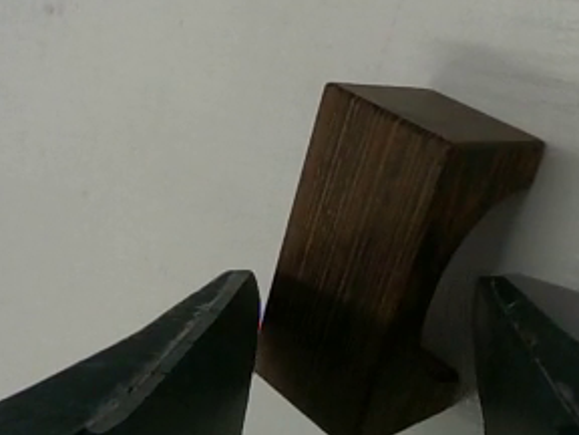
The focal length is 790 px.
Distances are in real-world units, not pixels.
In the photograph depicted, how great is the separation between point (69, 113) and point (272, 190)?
0.096 meters

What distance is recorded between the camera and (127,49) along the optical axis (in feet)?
0.755

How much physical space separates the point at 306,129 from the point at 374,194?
0.055 m

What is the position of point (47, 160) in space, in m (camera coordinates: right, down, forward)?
(-0.078, -0.019, 0.269)

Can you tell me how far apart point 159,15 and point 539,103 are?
11.8 centimetres

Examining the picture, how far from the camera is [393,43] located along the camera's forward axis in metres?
0.160

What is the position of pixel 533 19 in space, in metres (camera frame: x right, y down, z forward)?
(0.044, -0.036, 0.136)

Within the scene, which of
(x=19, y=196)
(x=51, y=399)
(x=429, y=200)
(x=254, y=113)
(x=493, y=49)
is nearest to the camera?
(x=51, y=399)

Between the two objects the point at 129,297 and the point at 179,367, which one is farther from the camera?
the point at 129,297

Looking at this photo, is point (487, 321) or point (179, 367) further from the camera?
point (487, 321)

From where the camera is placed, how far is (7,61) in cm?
28.4

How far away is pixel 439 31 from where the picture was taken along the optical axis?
5.96 inches

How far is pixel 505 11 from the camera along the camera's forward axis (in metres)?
0.140

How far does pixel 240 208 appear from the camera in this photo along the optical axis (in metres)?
0.200

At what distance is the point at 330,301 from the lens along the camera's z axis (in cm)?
13.8

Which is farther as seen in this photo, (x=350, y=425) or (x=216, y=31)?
(x=216, y=31)

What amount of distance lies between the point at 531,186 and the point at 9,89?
0.206 m

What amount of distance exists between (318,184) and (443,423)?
5.8cm

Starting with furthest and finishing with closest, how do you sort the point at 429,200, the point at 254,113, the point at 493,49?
the point at 254,113 > the point at 493,49 > the point at 429,200

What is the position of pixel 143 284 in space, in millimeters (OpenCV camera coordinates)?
(-41, 19, 234)

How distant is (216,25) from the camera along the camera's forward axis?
0.201 metres

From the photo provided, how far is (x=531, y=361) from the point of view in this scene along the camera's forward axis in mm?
96

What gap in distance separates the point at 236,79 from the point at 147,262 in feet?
0.210
